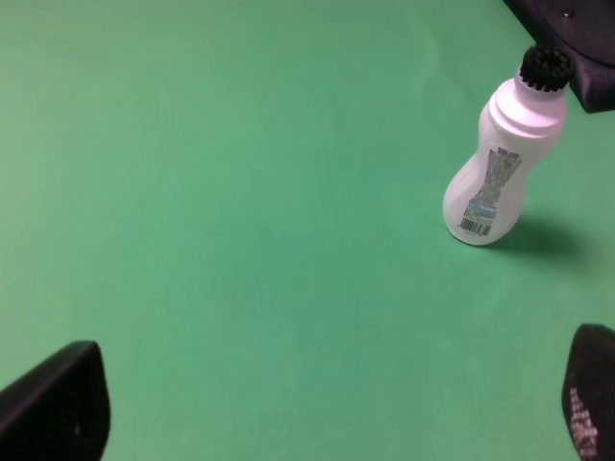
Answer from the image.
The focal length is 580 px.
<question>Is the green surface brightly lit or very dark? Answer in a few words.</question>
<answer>Fairly brightly lit</answer>
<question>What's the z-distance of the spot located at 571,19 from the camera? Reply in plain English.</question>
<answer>I'd estimate 17.3 in.</answer>
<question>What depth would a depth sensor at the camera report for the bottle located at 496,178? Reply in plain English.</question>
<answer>Around 12.8 in.</answer>
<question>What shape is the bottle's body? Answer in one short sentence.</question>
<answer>It is rounded and curvy, with a narrower waist in the middle.</answer>
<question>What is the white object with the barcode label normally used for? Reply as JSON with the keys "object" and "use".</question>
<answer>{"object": "bottle", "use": "holding liquid"}</answer>
